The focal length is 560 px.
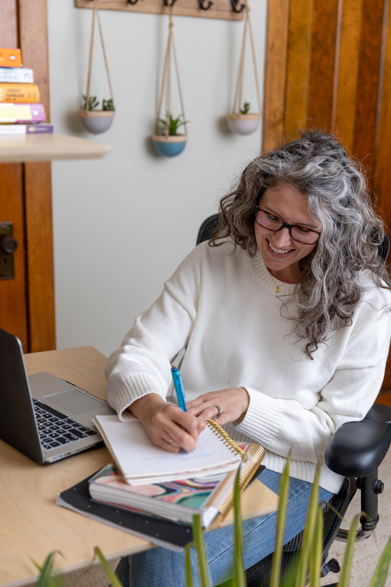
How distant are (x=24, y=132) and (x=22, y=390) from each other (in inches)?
17.5

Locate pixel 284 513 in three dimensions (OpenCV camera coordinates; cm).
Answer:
(10, 24, 62)

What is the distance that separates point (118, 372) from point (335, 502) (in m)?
0.60

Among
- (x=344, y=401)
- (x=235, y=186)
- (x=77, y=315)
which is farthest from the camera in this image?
(x=77, y=315)

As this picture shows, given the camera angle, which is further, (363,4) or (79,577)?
(363,4)

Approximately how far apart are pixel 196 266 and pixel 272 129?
1.26 m

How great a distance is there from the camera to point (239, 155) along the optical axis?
2467 mm

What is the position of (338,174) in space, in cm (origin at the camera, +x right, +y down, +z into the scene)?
(33, -27, 129)

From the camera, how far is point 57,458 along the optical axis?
3.34 ft

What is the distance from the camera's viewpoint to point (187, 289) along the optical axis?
1.48 metres

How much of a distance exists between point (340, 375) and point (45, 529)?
78 cm

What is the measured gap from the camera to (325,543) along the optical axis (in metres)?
1.20

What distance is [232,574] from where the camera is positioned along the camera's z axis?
67cm

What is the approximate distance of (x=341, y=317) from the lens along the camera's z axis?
133cm

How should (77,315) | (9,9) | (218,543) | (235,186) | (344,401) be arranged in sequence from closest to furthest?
(218,543) < (344,401) < (235,186) < (9,9) < (77,315)

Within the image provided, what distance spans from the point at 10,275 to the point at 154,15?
111cm

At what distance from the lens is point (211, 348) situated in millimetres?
1456

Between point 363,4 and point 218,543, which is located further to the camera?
point 363,4

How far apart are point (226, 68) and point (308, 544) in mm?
2090

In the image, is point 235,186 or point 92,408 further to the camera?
point 235,186

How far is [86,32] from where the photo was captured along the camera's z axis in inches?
79.5

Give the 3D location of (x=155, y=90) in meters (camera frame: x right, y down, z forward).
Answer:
(-0.16, -0.79, 2.21)

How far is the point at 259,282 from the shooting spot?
4.81 feet
